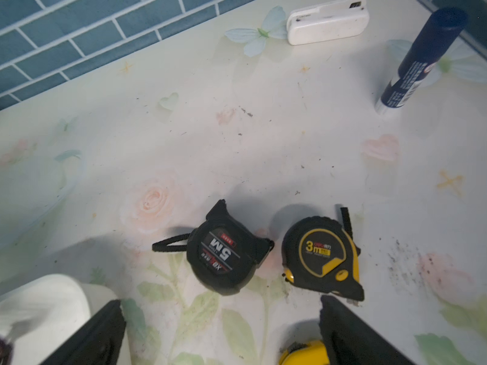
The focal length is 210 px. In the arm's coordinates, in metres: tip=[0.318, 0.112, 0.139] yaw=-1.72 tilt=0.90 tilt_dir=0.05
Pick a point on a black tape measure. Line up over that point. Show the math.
Black tape measure: at (320, 250)
Where the gripper would land: (247, 295)
Offset right in the picture ~ 0.068 m
Offset up in the picture ~ 0.036 m
Picture right, in the arm's axes = (cos(yaw), sin(yaw)) = (cos(-1.72), sin(-1.72)) = (-0.149, -0.989)
Picture up, in the arm's axes = (-sin(yaw), cos(yaw)) = (0.989, -0.149)
Move = offset right * picture right + offset up * picture up = 0.068 * (-0.149, -0.989) + 0.036 * (0.989, -0.149) = (0.025, -0.073) m
Goal = tip + move = (0.318, 0.112) + (0.025, -0.073) = (0.343, 0.039) m
Distance to move = sqrt(0.025**2 + (-0.073)**2) = 0.077 m
Already lined up (within 0.02 m)? 0.077 >= 0.02, so no
